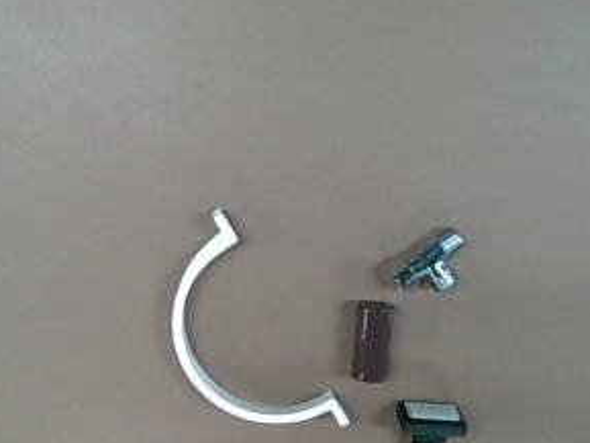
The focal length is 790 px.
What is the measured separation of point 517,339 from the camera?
0.65 metres

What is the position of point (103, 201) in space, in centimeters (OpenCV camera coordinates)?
(-15.2, -1.6, 62.0)

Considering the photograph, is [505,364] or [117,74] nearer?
[117,74]

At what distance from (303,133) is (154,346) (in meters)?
0.21

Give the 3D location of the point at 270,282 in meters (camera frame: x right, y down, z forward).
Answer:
(-0.021, 0.050, 0.635)

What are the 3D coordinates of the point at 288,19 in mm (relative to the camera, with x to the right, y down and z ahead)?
(-6, -151, 615)

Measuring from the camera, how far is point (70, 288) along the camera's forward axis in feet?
2.05

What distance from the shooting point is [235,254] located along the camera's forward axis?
0.63 m

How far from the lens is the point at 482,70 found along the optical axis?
628 mm

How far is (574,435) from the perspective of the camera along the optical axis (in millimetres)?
665

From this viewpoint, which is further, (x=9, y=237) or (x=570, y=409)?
(x=570, y=409)

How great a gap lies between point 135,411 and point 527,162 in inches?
14.61

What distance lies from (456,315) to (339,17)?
0.25 meters

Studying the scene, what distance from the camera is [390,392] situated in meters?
0.65

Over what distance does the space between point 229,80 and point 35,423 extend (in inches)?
12.71

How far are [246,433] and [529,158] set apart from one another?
0.32 metres

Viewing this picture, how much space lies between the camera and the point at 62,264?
0.62 m

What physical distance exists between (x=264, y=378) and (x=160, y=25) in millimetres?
290

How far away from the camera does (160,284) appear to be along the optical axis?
62.9cm

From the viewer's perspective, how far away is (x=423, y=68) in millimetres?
625
